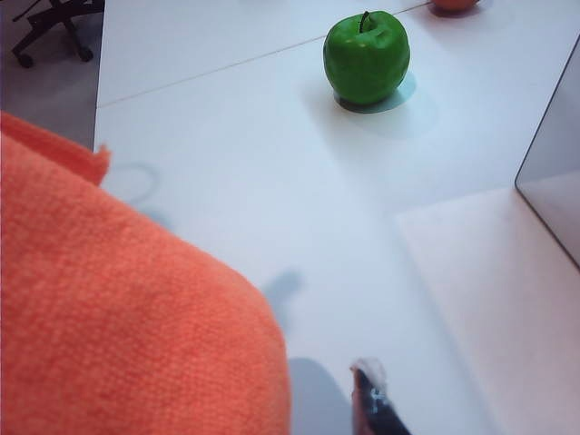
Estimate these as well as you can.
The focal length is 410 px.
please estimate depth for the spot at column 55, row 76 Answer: 231.2 centimeters.
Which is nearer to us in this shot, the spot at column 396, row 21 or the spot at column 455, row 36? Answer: The spot at column 396, row 21.
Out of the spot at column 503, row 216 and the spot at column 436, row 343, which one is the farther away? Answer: The spot at column 503, row 216.
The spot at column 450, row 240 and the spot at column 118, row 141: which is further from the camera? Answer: The spot at column 118, row 141.
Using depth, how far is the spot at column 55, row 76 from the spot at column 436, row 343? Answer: 262.5 centimeters.
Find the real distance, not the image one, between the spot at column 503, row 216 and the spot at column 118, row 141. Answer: 38.1 centimeters.
